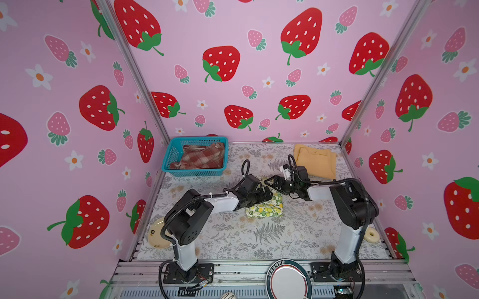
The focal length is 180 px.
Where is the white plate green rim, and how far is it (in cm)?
(286, 278), 74.0 cm
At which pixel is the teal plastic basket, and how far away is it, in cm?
(175, 149), 113.4 cm
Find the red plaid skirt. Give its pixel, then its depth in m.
(209, 156), 1.107 m
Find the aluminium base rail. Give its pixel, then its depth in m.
(134, 279), 0.742 m
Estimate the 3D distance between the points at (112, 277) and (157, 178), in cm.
51.8
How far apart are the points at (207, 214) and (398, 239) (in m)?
0.87
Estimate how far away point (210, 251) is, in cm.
81.5
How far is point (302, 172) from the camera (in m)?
0.81
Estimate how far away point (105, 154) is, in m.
0.71
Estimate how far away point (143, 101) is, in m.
0.98
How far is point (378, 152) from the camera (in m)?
0.94
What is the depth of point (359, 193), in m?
0.55
